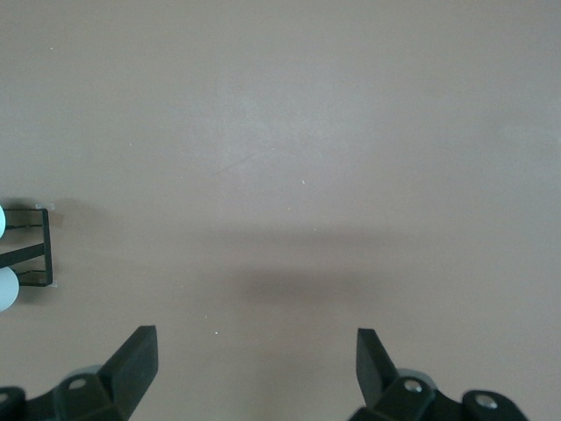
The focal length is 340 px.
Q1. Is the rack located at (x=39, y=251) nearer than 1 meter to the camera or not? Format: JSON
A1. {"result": true}

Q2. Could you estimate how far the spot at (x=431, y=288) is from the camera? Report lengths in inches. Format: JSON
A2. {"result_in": 22.5}

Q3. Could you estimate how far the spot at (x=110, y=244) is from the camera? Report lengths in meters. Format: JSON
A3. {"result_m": 0.569}

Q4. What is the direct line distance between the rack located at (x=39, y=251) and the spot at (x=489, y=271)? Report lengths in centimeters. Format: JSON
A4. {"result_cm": 74.6}

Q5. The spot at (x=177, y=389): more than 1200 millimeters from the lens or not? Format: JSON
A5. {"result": false}

